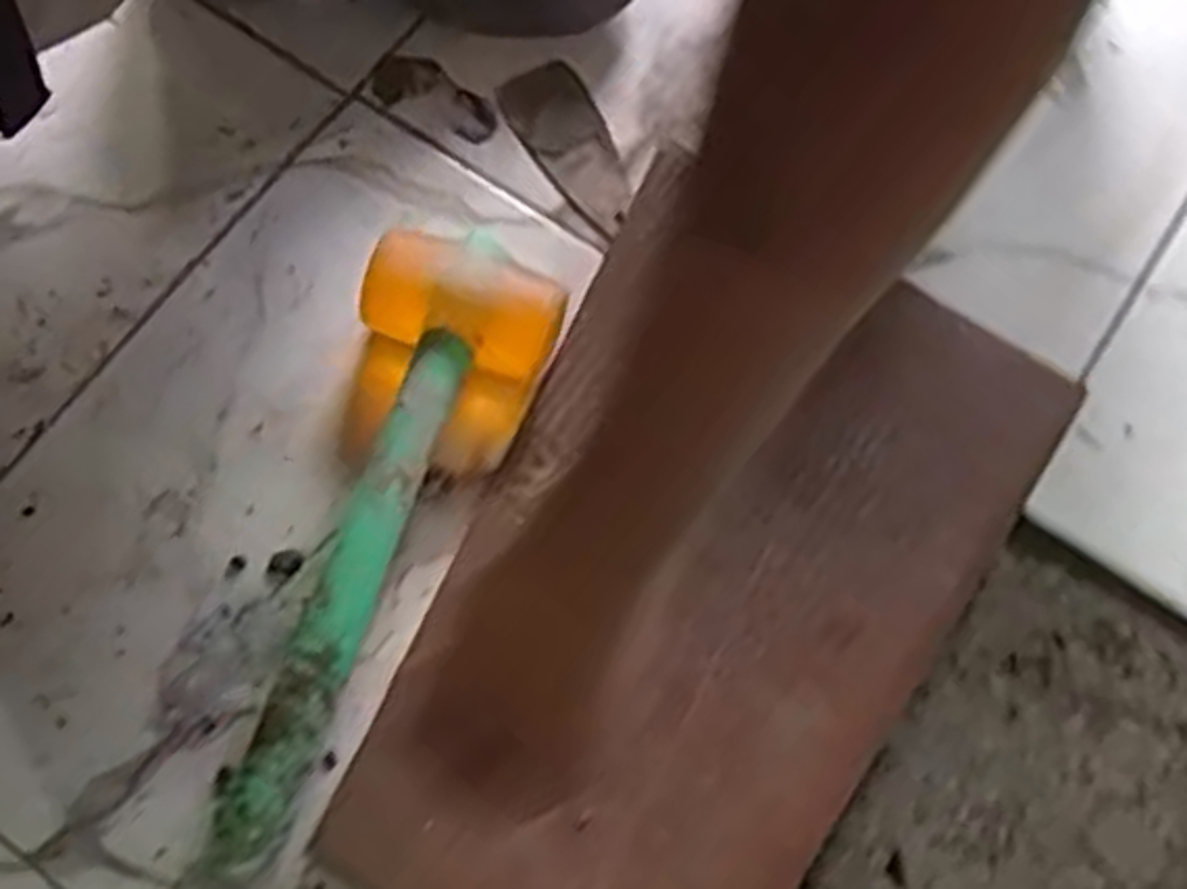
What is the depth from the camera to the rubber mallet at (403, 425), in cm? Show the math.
Opposite edges: (440, 234), (254, 880)
Real size parallel to the image plane ≈ 30.4 cm
Size in the image = √((440 − 254)² + (880 − 234)²) = 672 px
Focal length ≈ 1230 px
Distance = focal length × real size / size in the image = 1230 × 30.4 / 672 = 55.6 cm
